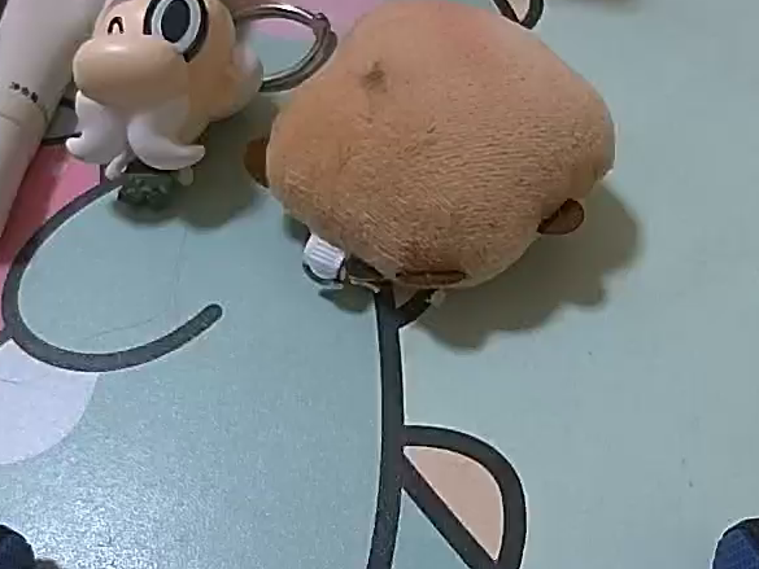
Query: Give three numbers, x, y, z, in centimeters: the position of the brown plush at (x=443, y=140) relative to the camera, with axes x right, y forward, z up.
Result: (1.0, 12.0, 2.4)
